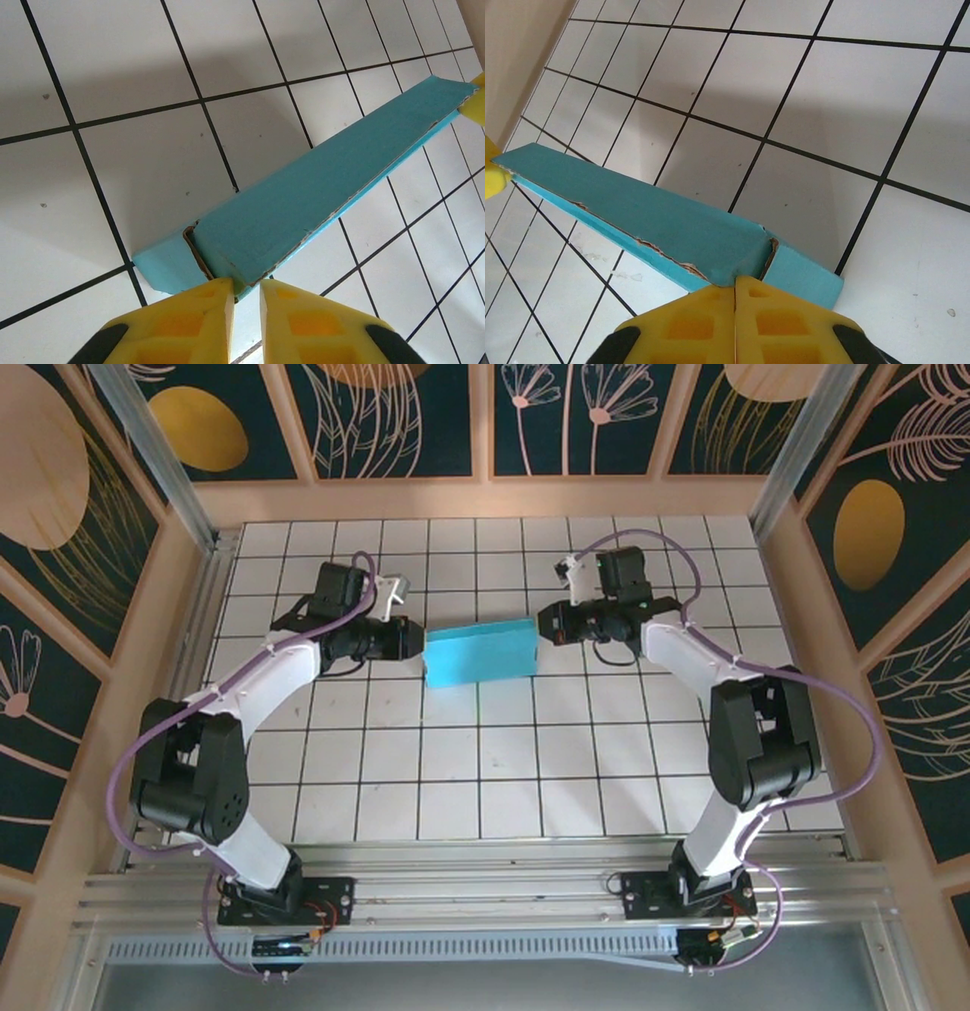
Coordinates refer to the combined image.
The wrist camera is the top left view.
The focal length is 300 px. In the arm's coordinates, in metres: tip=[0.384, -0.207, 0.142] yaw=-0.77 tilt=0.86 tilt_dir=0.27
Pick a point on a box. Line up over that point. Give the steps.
Box: at (326, 196)
Going straight down, the gripper lands at: (170, 279)
Error right in the image ≈ 0.033 m
Error up in the image ≈ 0.033 m
Image right, in the arm's axes = (cos(yaw), sin(yaw)) = (cos(-0.77), sin(-0.77)) = (0.718, -0.696)
Image up, in the arm's axes = (-sin(yaw), cos(yaw)) = (0.696, 0.718)
Move = error right × image right + error up × image up = 0.033 × (0.718, -0.696) + 0.033 × (0.696, 0.718) = (0.047, 0.001) m
Goal = tip + move = (0.384, -0.207) + (0.047, 0.001) = (0.431, -0.206) m
Length of the move = √(0.047² + 0.001²) = 0.047 m
Lined up to begin with (within 0.02 m)? 0.047 ≥ 0.02, so no
